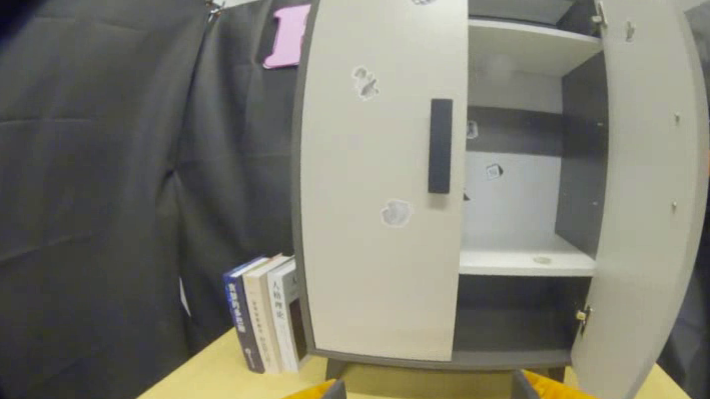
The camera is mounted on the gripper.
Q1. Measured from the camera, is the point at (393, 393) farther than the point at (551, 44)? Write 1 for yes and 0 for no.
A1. 1

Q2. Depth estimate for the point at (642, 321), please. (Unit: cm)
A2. 23.1 centimetres.

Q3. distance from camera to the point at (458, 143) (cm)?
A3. 44.2 centimetres.

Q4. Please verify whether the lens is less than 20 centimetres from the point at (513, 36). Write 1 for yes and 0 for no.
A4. 0

